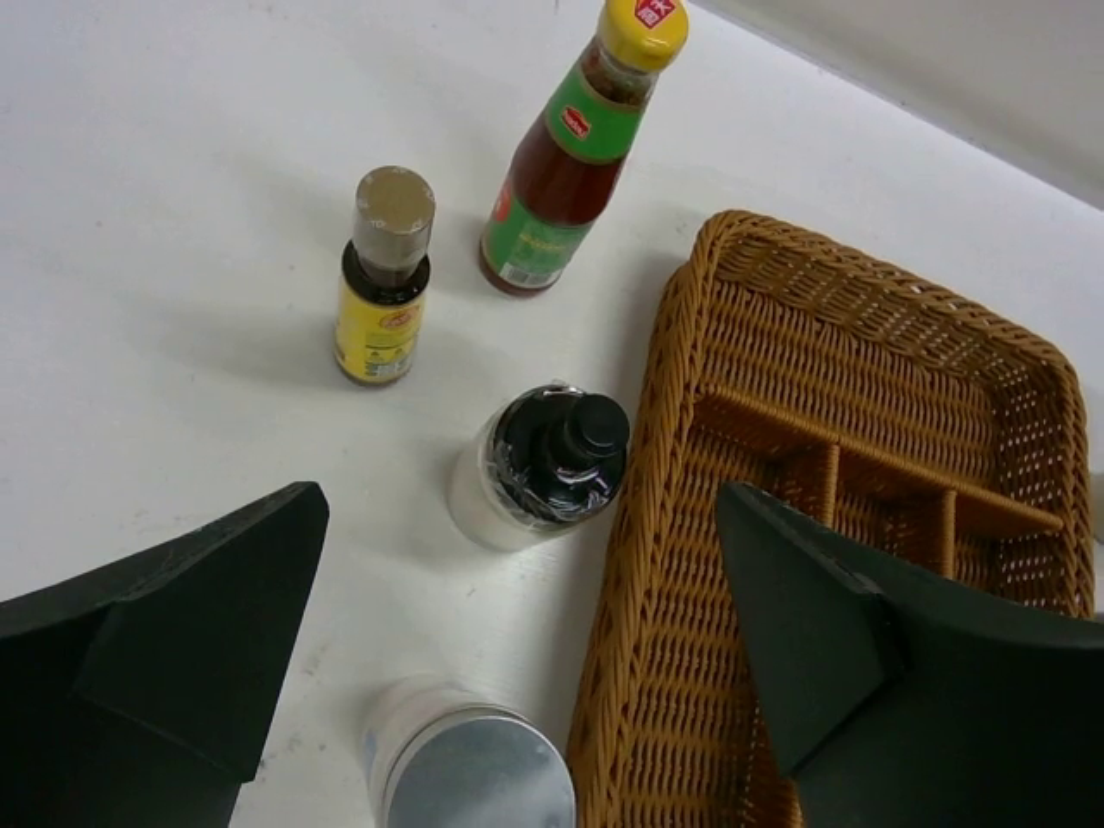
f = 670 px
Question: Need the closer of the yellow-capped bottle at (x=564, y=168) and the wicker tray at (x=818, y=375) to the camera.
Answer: The yellow-capped bottle.

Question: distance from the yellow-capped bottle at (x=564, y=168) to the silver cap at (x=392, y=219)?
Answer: 10.5 cm.

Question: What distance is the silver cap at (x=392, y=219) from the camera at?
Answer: 23.3 cm.

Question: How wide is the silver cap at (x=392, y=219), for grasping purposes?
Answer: 2.7 cm.

